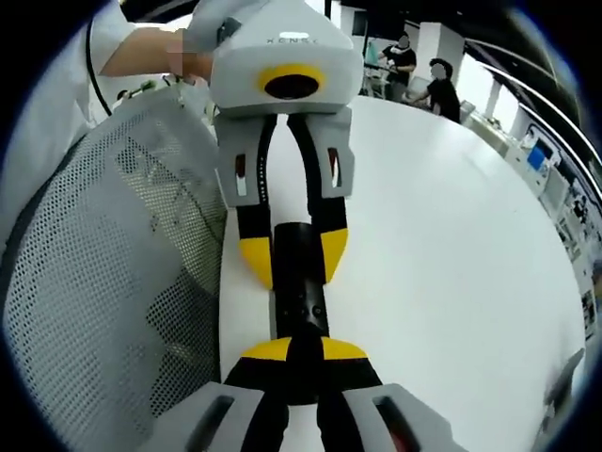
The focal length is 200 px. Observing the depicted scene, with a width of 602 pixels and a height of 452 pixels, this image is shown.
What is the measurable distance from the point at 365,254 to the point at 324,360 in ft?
0.413

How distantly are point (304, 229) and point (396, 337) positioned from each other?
125 millimetres

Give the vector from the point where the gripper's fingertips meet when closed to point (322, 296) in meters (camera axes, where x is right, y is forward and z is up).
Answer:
(0.004, 0.025, 0.012)

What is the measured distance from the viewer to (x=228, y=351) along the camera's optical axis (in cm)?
12.8

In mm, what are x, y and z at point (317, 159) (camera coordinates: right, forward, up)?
(10, 124, 54)

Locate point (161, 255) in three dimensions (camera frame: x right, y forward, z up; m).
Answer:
(-0.143, 0.164, -0.015)

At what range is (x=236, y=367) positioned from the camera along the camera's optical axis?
67 millimetres

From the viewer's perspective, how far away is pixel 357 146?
31.6 cm

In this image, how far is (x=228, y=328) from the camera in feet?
0.457

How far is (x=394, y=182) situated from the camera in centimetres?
25.8

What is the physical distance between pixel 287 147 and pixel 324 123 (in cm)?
20.4

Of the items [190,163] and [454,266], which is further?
[190,163]

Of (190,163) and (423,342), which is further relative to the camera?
(190,163)

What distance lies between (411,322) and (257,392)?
0.480 feet

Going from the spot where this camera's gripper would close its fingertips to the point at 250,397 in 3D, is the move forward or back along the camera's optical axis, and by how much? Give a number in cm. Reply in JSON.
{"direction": "back", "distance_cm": 8.0}

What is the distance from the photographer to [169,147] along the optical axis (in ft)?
0.616

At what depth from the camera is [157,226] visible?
0.560ft

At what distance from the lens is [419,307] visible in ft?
0.500

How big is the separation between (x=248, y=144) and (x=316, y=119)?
0.047 meters

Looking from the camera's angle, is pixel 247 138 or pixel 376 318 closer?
pixel 247 138

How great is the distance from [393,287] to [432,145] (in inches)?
16.91

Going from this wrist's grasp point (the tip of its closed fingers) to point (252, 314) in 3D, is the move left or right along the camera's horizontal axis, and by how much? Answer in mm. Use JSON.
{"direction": "left", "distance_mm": 51}

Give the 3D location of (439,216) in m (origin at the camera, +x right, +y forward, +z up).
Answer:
(0.188, 0.224, 0.035)

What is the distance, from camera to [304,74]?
58mm

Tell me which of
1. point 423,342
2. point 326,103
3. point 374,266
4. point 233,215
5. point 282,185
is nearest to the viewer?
point 326,103

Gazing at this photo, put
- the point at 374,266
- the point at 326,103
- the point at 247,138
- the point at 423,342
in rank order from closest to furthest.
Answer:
the point at 326,103, the point at 247,138, the point at 423,342, the point at 374,266

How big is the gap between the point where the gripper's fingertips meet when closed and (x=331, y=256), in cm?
5.0
